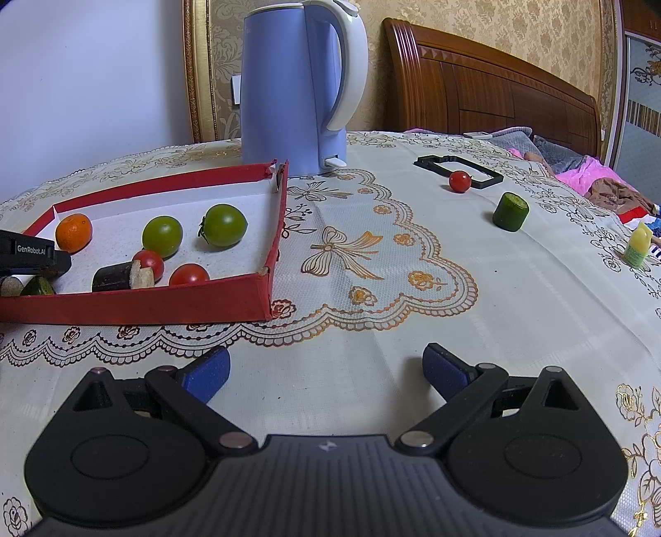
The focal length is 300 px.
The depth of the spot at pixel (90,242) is 25.2 centimetres.
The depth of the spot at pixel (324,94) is 31.6 centimetres.
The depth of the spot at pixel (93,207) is 28.8 centimetres.
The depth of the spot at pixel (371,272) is 21.3 centimetres.
